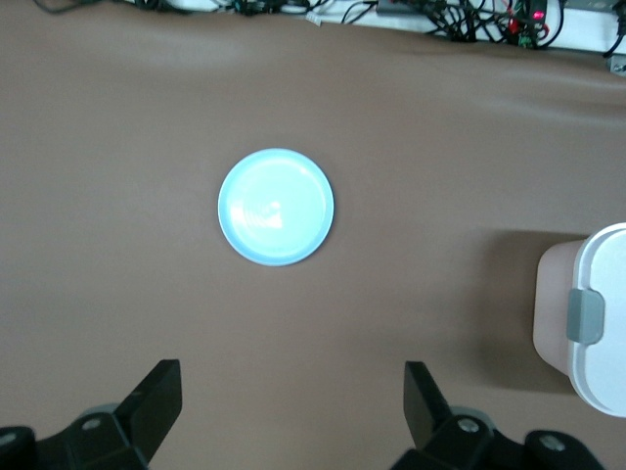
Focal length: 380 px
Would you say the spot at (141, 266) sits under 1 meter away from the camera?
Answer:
yes
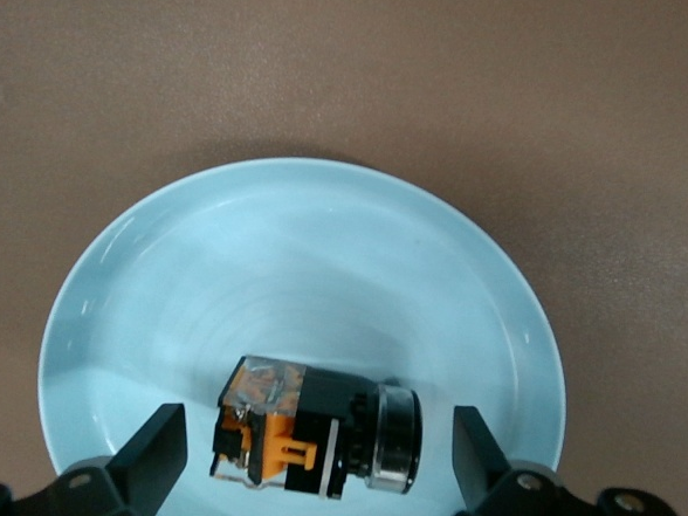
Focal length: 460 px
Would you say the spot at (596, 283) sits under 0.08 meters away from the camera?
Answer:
no
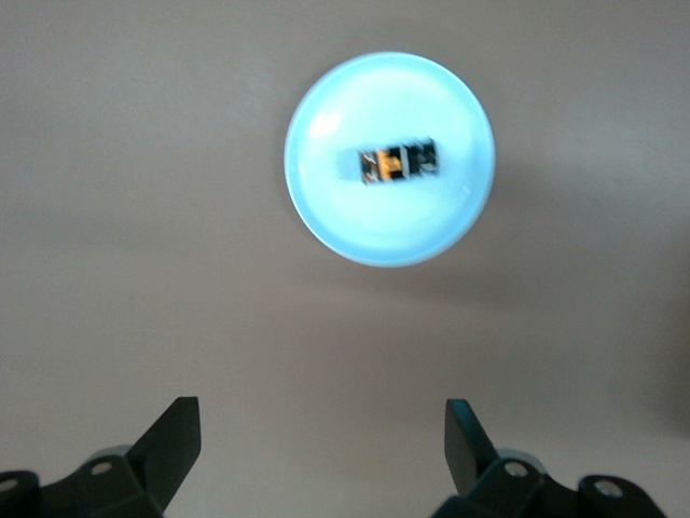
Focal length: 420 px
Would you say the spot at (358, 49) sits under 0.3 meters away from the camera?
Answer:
no
